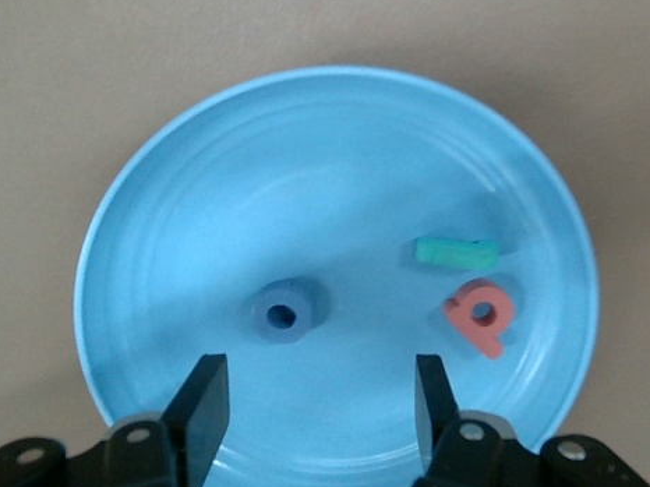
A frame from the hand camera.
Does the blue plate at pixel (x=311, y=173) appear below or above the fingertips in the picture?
Above

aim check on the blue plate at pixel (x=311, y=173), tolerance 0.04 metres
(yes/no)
No

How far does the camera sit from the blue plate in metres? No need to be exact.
0.21

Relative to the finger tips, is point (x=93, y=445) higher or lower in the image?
Lower

